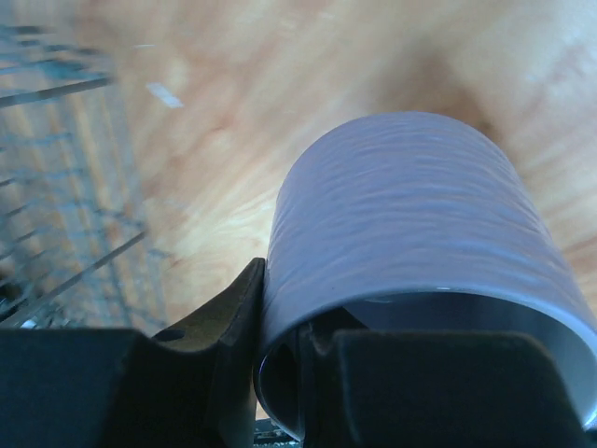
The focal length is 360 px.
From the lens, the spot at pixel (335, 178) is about 0.113 metres away.
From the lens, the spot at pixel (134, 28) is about 0.241 metres away.
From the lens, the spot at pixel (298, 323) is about 0.085 metres away.
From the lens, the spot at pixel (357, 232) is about 0.091 metres away.
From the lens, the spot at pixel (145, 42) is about 0.243 metres away.
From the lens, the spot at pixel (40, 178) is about 0.378 metres away.
